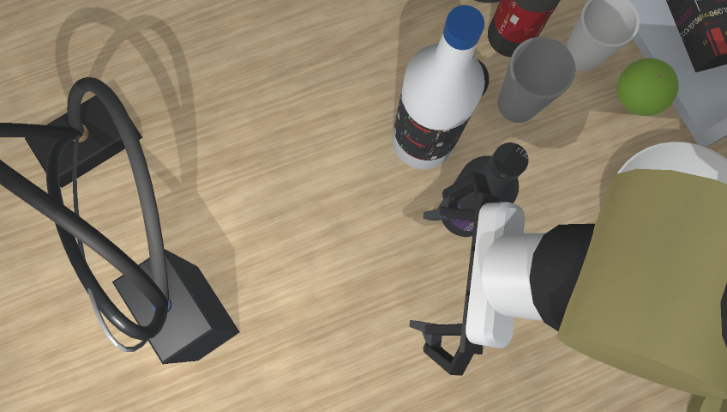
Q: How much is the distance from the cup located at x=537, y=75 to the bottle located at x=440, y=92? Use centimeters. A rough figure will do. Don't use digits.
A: Twenty-four centimetres.
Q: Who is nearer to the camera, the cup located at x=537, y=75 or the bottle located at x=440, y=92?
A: The bottle.
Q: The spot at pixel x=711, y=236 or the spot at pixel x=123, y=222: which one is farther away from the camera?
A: The spot at pixel x=123, y=222.
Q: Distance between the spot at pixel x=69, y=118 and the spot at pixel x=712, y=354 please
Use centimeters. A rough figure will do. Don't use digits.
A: Sixty-six centimetres.
